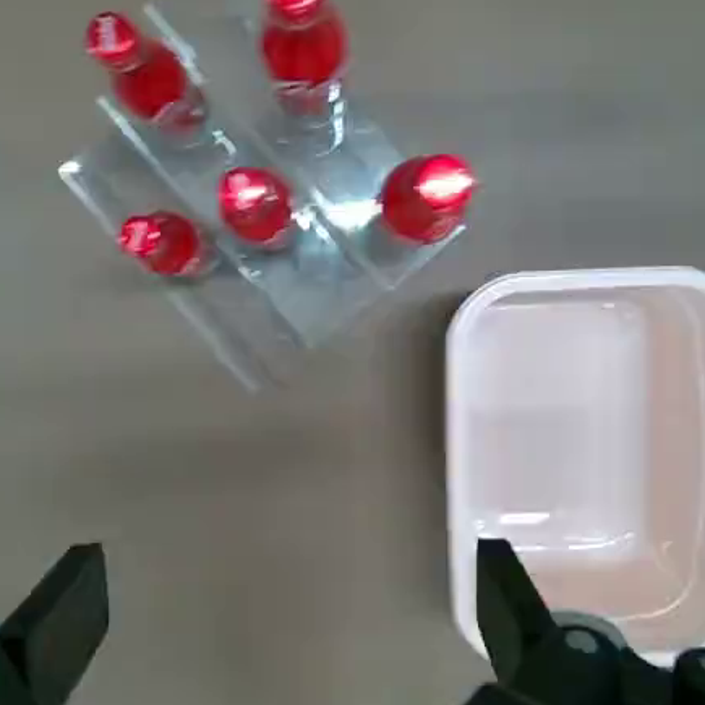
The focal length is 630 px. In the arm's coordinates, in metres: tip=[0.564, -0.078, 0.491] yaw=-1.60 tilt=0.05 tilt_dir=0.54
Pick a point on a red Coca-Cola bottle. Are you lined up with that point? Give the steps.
Red Coca-Cola bottle: pixel (305, 38)
Going straight down, the gripper lands at: (338, 345)
Offset right in the image ≈ -0.010 m
Offset up in the image ≈ 0.196 m
Image right, in the arm's axes = (cos(yaw), sin(yaw)) = (cos(-1.60), sin(-1.60)) = (-0.029, -1.000)
Image up, in the arm's axes = (-sin(yaw), cos(yaw)) = (1.000, -0.029)
Move = offset right · image right + offset up · image up = -0.010 · (-0.029, -1.000) + 0.196 · (1.000, -0.029) = (0.196, 0.004) m
New position = tip + move = (0.564, -0.078) + (0.196, 0.004) = (0.760, -0.074) m
Distance to move = √(0.196² + 0.004²) = 0.196 m
Lined up (within 0.02 m)? 0.196 ≥ 0.02, so no
